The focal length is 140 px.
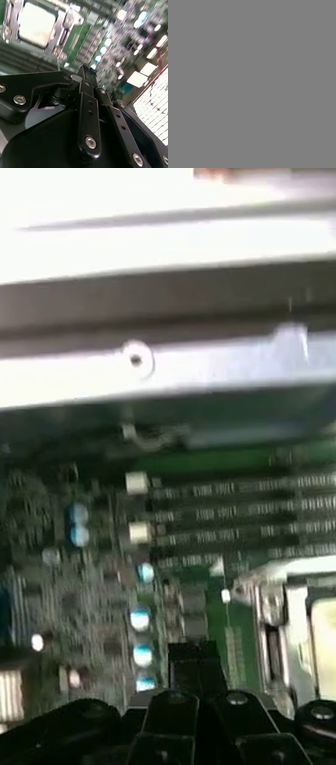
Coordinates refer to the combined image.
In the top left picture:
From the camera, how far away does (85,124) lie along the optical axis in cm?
7.1

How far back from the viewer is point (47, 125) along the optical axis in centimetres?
6.8

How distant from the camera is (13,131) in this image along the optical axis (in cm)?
6.4

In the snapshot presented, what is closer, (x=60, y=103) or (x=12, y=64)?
(x=60, y=103)

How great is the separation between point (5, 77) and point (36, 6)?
0.398 feet

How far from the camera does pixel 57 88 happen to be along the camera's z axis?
0.103 meters

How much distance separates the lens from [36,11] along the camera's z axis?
16.3cm

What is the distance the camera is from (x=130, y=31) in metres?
0.184

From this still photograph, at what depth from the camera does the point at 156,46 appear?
0.180m

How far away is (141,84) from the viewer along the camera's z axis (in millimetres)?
195

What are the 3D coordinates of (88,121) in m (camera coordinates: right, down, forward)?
(0.002, 0.020, 0.074)

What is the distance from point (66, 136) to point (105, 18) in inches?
6.12

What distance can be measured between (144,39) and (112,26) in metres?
0.047

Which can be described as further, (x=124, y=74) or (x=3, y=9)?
(x=124, y=74)

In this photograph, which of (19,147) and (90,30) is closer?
(19,147)

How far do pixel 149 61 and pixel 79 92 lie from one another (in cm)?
12.5

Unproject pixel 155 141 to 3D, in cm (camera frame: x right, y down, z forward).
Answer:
(4.5, 3.6, 9.1)

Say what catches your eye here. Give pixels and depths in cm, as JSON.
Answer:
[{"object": "silver cpu cover", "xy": [63, 33], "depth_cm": 18.0}]
